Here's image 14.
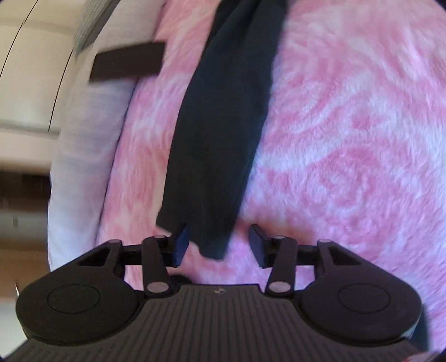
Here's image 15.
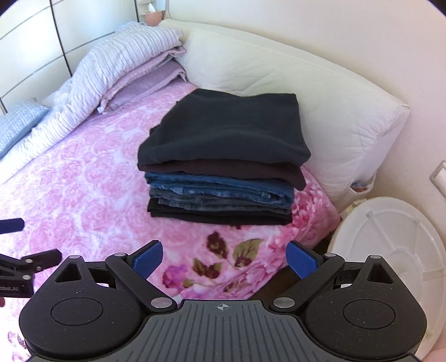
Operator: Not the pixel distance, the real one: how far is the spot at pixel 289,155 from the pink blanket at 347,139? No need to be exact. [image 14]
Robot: 4 centimeters
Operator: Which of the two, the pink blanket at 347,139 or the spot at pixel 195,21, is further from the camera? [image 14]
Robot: The spot at pixel 195,21
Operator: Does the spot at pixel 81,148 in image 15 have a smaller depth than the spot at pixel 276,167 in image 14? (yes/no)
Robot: No
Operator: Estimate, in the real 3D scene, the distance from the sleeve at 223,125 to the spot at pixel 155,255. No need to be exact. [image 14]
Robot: 10 centimeters
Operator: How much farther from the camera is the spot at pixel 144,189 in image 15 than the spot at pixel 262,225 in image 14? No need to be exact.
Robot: 45 centimeters
